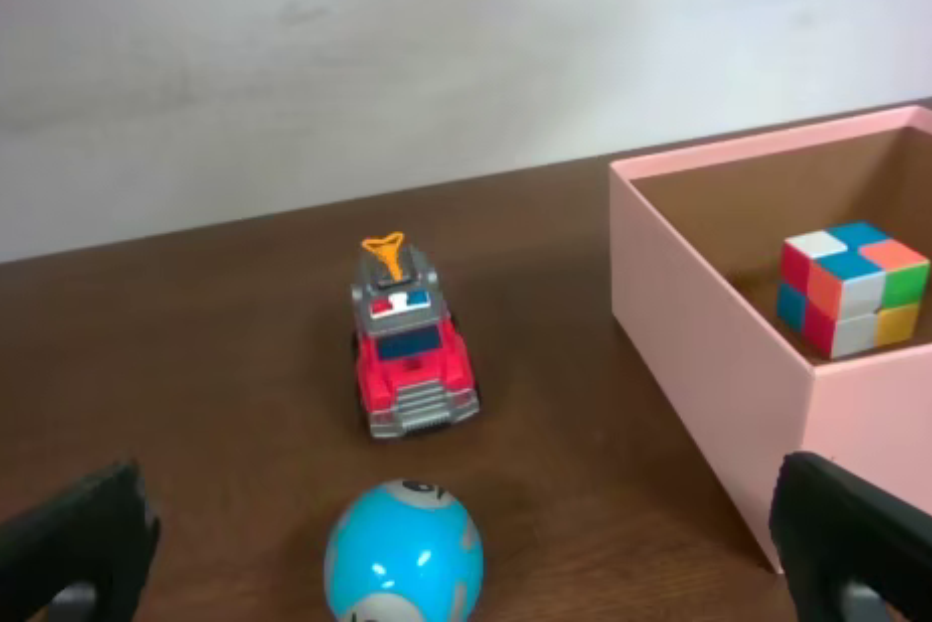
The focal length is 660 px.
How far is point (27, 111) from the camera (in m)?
0.557
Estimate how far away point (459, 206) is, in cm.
58.6
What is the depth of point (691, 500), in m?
0.292
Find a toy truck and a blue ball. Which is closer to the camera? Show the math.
Toy truck: pixel (419, 397), depth: about 32.7 cm
Blue ball: pixel (407, 558), depth: about 22.5 cm
Depths: 22.5 < 32.7
Closer to the camera: blue ball
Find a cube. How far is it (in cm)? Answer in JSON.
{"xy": [854, 276], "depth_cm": 32.9}
